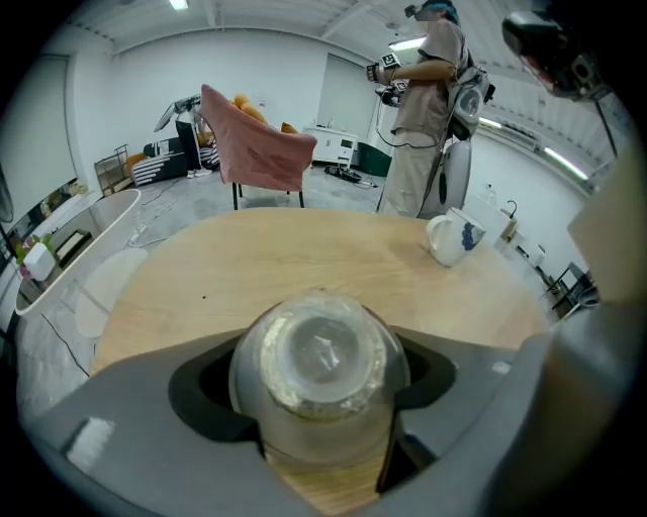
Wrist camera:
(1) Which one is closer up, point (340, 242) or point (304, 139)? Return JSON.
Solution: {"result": "point (340, 242)"}
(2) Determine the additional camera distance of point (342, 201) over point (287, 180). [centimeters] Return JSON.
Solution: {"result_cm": 73.2}
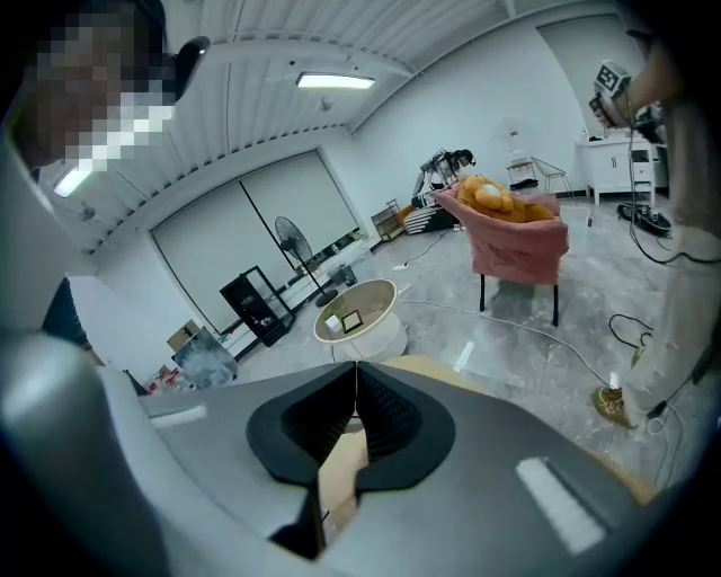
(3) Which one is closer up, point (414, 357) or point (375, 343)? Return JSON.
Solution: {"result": "point (414, 357)"}
